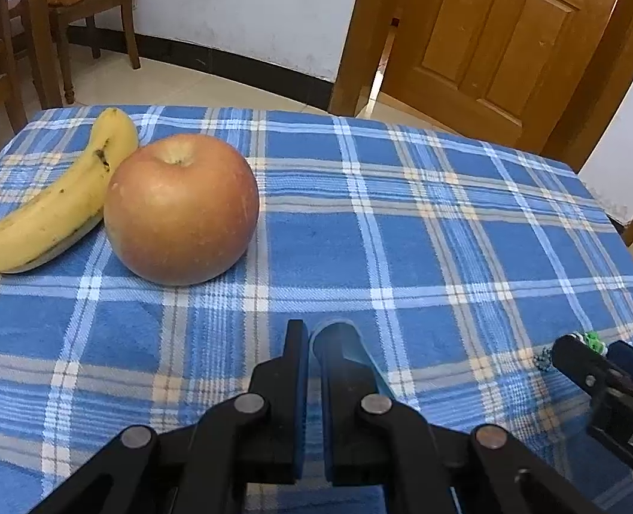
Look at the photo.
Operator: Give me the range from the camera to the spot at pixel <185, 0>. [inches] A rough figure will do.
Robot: About 48 inches from the camera.
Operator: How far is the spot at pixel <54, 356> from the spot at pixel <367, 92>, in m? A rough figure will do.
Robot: It's about 1.50 metres.
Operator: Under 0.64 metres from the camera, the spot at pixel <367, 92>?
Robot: No.
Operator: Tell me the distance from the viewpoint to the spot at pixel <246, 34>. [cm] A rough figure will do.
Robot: 126 centimetres from the camera.
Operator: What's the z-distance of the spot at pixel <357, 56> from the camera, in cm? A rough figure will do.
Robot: About 117 centimetres from the camera.
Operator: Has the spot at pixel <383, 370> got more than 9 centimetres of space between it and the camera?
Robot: Yes.
